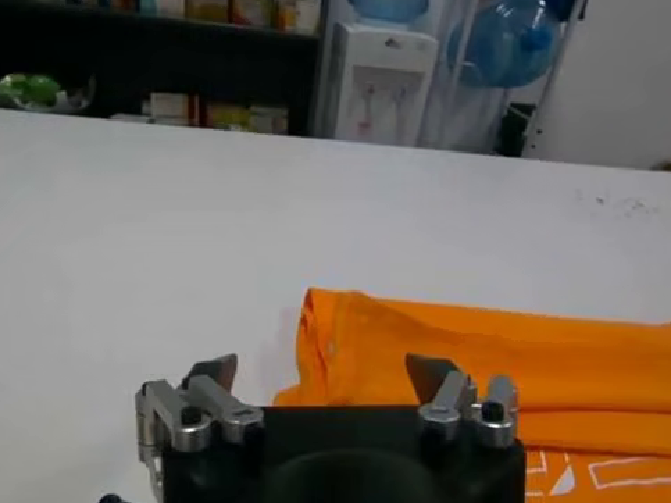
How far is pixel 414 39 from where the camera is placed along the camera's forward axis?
56.82 inches

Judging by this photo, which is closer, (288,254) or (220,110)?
(288,254)

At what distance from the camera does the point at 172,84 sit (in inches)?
67.80

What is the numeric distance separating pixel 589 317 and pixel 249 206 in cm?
32.6

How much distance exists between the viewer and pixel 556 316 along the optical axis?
37.8 cm

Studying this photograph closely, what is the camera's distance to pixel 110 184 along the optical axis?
47.2 centimetres

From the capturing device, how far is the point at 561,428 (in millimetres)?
273

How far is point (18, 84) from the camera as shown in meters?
1.46

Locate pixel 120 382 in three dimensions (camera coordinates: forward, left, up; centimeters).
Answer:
(25.8, 12.6, -7.7)

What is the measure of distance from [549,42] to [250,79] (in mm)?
1029

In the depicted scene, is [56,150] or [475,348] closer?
[475,348]

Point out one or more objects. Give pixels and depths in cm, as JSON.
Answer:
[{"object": "shirt", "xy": [550, 364], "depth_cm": 31.3}]

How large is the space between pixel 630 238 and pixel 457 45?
1254 millimetres

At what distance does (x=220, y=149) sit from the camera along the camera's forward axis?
23.52 inches

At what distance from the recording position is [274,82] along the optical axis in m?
1.77

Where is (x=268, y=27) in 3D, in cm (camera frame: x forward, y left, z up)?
(154.4, 22.9, 76.3)

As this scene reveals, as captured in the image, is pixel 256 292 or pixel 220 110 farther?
pixel 220 110

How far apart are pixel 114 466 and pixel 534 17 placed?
66.33 inches
